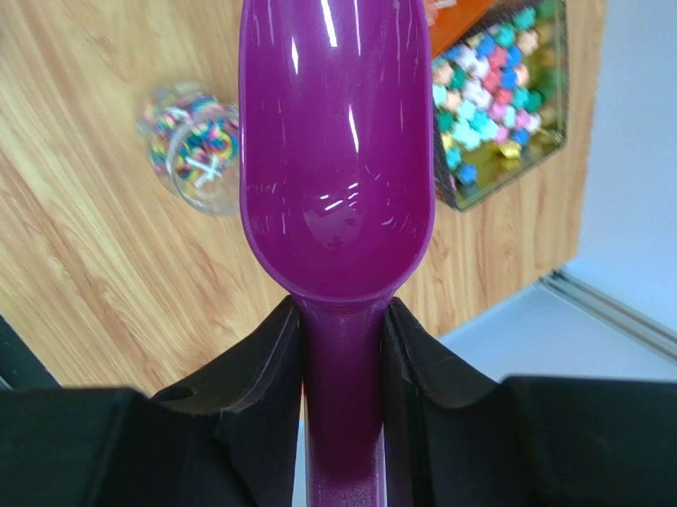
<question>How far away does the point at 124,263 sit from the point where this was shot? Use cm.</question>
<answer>The camera is 39.6 cm from the point at 124,263.</answer>
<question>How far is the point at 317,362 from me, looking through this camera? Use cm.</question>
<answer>It's about 12.0 cm away.</answer>
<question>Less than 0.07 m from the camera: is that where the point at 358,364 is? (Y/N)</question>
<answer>N</answer>
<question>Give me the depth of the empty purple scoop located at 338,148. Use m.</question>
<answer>I'd estimate 0.114 m.</answer>
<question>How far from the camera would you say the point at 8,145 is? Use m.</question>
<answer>Approximately 0.319 m.</answer>
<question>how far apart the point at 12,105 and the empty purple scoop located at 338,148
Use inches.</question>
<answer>About 12.1 in apart.</answer>
